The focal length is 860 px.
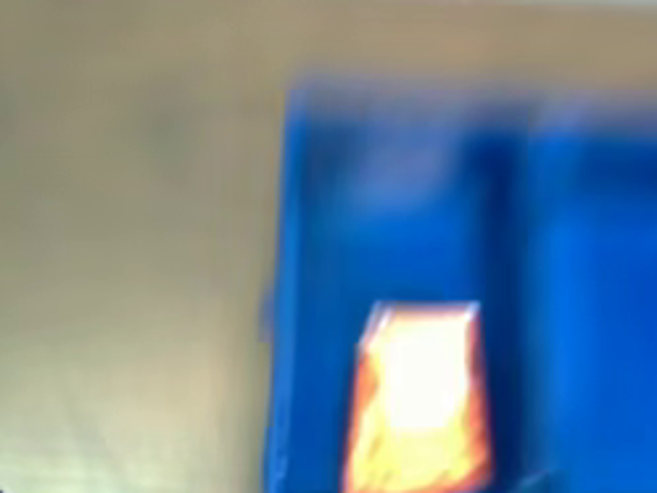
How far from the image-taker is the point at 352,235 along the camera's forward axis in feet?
1.347

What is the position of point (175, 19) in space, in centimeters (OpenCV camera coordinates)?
(-8.0, -11.9, 44.9)

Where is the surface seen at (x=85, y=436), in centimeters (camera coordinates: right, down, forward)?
(-10.5, 8.2, 37.4)

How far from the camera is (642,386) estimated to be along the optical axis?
15.46 inches

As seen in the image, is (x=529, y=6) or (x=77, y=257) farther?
(x=529, y=6)

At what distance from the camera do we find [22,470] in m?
0.366

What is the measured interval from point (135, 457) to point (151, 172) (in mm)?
136

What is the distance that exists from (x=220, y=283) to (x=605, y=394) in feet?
0.605

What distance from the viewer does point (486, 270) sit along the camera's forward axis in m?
0.384

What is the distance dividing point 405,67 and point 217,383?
0.194m

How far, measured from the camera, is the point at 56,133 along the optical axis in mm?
421

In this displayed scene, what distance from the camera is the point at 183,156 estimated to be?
0.423 m

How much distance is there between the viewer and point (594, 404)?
15.24 inches

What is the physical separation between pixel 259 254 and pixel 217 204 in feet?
0.108

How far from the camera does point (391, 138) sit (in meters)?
0.377

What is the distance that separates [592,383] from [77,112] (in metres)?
0.280

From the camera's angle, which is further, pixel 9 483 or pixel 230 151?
pixel 230 151

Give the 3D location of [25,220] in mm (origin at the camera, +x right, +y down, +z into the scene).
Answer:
(-143, -13, 404)

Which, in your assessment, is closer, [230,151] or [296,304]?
[296,304]

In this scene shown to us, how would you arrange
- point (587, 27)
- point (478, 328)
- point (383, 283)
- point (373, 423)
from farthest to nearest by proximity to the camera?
point (587, 27)
point (383, 283)
point (478, 328)
point (373, 423)

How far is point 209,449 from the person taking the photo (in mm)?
376

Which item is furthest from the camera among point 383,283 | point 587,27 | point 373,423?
point 587,27

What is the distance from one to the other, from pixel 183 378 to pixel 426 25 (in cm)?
22.9
